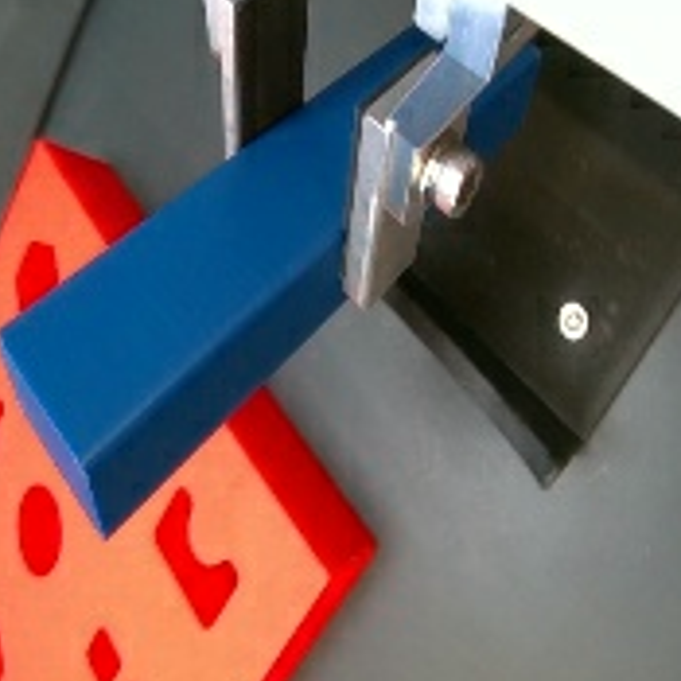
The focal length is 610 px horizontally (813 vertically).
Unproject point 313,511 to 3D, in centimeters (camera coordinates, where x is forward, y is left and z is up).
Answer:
(25.2, 1.2, -5.3)

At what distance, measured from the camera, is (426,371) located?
0.266m

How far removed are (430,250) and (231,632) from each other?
0.469 feet

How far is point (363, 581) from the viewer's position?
276mm

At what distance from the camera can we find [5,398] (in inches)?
12.31

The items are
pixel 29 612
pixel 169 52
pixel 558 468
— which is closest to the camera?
pixel 558 468

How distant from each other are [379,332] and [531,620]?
0.347 ft

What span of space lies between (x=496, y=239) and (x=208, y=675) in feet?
0.583

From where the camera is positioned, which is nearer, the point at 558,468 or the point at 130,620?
the point at 558,468

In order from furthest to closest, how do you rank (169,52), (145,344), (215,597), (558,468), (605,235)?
1. (169,52)
2. (215,597)
3. (605,235)
4. (558,468)
5. (145,344)

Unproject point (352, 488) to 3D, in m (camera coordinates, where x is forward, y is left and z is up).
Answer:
(0.279, -0.005, -0.050)

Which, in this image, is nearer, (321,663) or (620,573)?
(620,573)

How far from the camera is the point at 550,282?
23.8 centimetres

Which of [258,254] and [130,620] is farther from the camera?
[130,620]

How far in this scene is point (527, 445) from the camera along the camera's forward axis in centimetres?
18.1

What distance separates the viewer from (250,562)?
24.2 cm

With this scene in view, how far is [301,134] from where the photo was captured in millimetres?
160

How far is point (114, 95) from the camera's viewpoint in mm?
351

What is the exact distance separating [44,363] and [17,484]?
0.748 feet

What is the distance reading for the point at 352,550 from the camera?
253 millimetres

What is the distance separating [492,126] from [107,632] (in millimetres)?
237

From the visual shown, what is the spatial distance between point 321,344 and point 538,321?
97 mm

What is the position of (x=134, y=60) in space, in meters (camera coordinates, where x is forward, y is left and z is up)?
(0.344, 0.121, 0.123)
